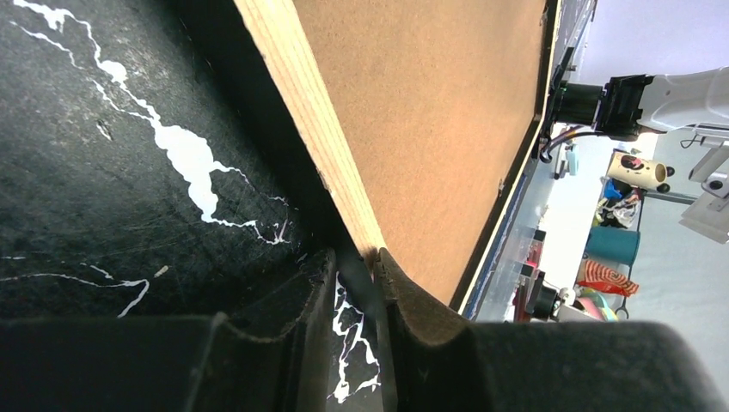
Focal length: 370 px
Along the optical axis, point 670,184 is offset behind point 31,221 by 260cm.
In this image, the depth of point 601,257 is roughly 249cm.
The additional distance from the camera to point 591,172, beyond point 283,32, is 237cm.
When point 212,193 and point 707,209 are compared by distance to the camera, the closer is point 212,193.
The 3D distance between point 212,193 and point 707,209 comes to 131cm.
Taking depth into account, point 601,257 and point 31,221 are 298cm apart.
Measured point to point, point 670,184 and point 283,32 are 346cm apart.
